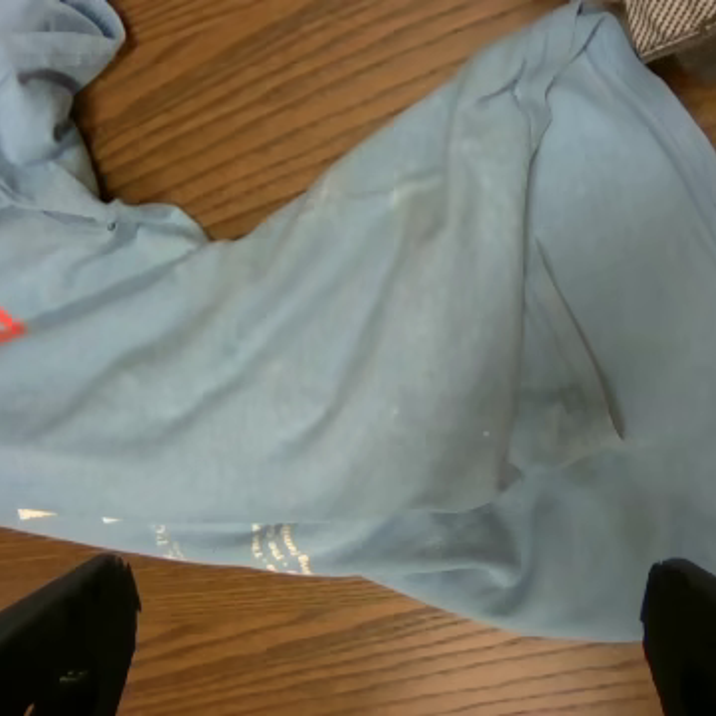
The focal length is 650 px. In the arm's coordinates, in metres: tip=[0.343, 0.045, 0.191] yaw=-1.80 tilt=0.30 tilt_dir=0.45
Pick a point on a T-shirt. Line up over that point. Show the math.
T-shirt: at (414, 339)
Where the gripper would land: (477, 349)
Error right in the image ≈ -0.029 m
Error up in the image ≈ 0.004 m
Image right, in the arm's axes = (cos(yaw), sin(yaw)) = (cos(-1.80), sin(-1.80)) = (-0.227, -0.974)
Image up, in the arm's axes = (-sin(yaw), cos(yaw)) = (0.974, -0.227)
Move = error right × image right + error up × image up = -0.029 × (-0.227, -0.974) + 0.004 × (0.974, -0.227) = (0.010, 0.027) m
New position = tip + move = (0.343, 0.045) + (0.010, 0.027) = (0.353, 0.072) m
Distance to move = √(0.010² + 0.027²) = 0.029 m
Already lined up (within 0.02 m)? 0.029 ≥ 0.02, so no
